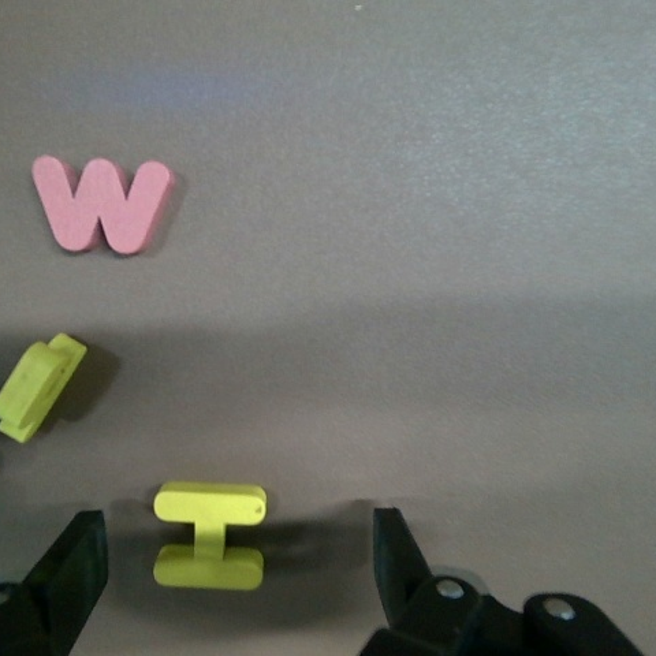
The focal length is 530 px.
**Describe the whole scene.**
A pink W lies at the upper left of a grey surface, with a yellow-green piece below it at the left edge and a yellow I-shaped piece near the bottom. Black gripper fingers reach in from the bottom on either side of the I-shaped piece. The right side of the surface is mostly empty, and soft shadows fall across it.

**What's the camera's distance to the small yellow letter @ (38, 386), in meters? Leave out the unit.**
0.132

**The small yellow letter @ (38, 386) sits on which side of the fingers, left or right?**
left

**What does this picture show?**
It shows a few colourful letter-shaped pieces on a plain grey surface, with black gripper fingers at the bottom edge.

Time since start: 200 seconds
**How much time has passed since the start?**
200 seconds

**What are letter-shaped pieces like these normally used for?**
They are normally used to help children learn letters and spell words.

